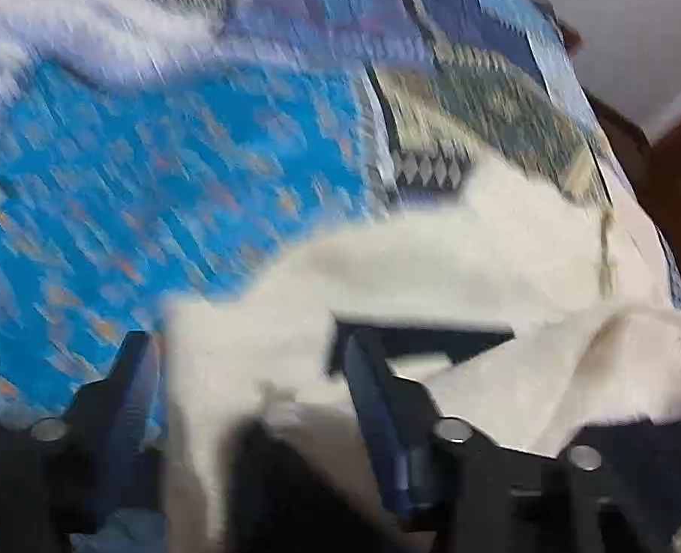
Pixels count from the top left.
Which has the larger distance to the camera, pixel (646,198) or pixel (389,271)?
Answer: pixel (646,198)
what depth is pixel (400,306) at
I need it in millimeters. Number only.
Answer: 219
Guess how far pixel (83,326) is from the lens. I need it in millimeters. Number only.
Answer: 181
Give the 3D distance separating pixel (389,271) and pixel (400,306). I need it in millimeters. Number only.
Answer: 17
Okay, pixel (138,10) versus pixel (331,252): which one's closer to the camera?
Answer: pixel (331,252)
